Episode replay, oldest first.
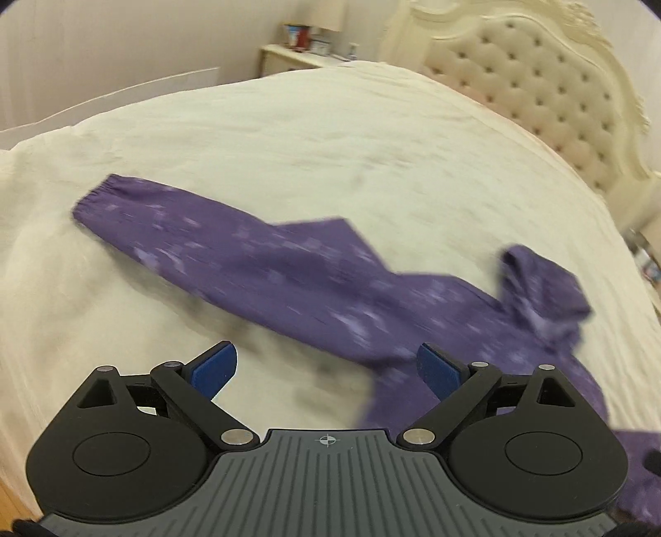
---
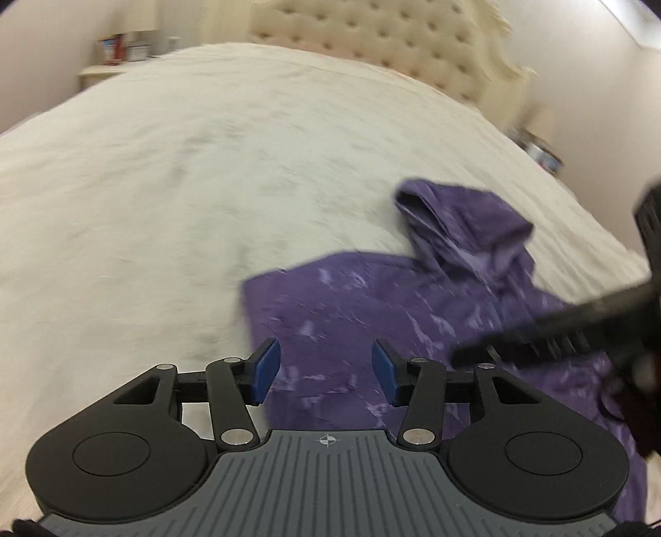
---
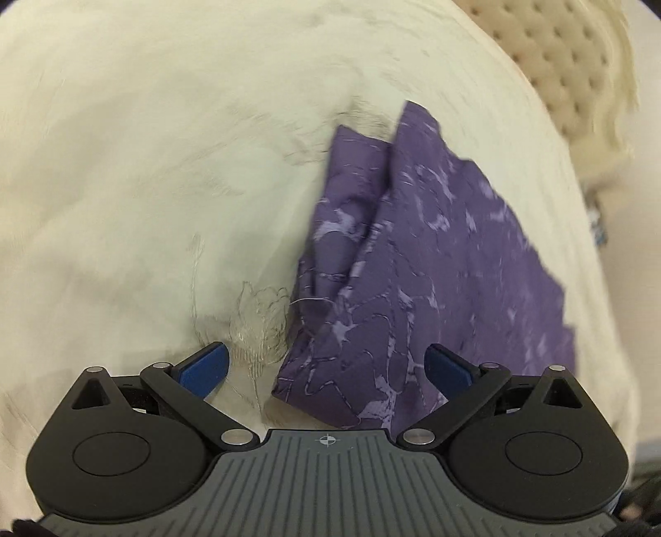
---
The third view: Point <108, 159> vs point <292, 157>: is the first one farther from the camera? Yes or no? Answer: No.
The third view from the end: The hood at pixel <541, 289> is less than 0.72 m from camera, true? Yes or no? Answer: Yes.
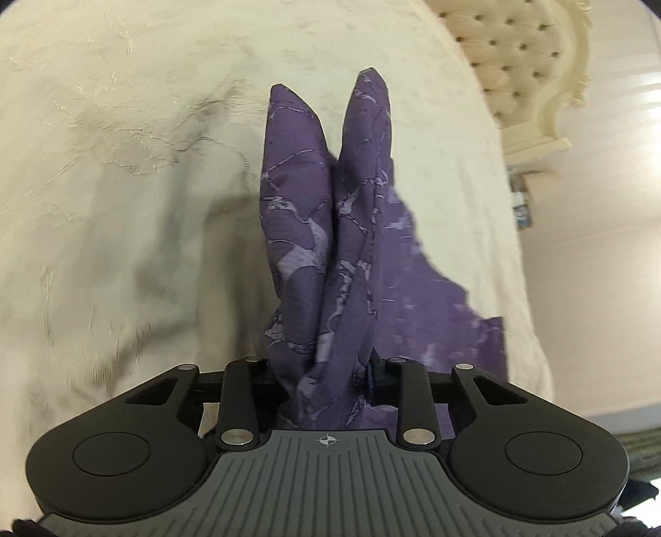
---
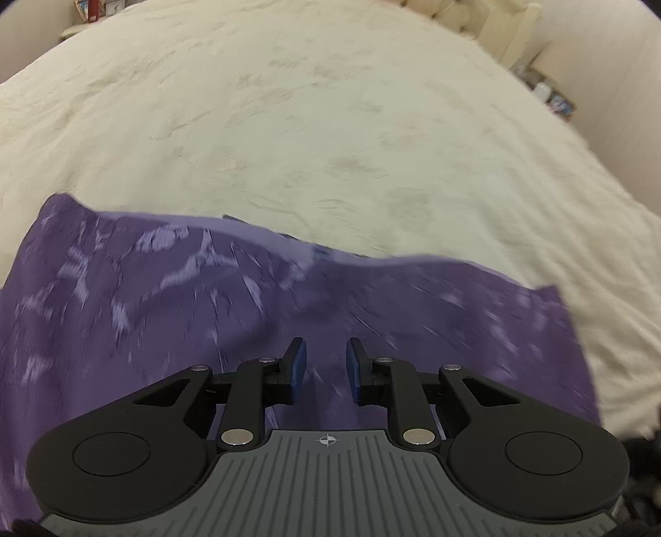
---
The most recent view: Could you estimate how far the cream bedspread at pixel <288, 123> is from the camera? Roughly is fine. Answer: 0.32 m.
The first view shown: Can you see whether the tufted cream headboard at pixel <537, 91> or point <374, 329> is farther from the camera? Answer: The tufted cream headboard at pixel <537, 91>.
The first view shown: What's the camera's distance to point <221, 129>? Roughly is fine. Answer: 0.41 m.
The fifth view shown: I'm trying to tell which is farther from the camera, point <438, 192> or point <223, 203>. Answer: Point <438, 192>.
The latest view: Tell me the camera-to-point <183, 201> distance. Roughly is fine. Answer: 0.22 m.
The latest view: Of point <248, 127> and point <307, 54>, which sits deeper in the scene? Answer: Point <307, 54>.
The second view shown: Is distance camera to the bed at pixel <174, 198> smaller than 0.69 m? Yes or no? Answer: Yes.
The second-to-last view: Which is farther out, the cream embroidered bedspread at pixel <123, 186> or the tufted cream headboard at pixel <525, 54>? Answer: The tufted cream headboard.
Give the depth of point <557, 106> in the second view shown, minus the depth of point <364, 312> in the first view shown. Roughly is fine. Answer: 0.98 m.
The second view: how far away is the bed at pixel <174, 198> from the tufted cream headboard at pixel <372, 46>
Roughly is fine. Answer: 1.32 m.
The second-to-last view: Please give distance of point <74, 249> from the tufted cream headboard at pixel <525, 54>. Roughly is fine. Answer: 1.70 m.
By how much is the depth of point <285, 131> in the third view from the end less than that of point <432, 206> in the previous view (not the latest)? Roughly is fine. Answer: 0.28 m.
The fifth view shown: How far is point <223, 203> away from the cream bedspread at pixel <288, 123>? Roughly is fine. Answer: 0.15 m.
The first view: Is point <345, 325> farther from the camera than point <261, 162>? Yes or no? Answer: No.
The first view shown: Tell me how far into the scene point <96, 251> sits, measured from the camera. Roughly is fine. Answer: 0.23 m.
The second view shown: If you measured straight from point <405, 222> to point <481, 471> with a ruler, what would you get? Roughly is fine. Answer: 0.38 m.
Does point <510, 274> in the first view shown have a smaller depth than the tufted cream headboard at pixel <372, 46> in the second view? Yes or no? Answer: Yes.
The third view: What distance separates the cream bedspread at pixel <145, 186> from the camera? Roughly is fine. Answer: 0.13 m.
